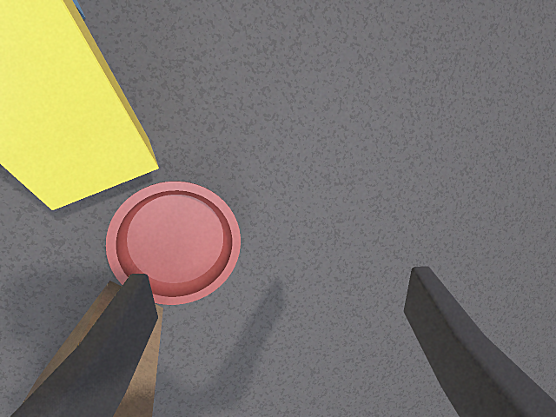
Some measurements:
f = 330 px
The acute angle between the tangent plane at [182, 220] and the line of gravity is 90 deg.
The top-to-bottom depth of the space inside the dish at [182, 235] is 0.01 m.
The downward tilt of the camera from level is 70 deg.
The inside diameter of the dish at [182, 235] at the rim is 0.06 m.
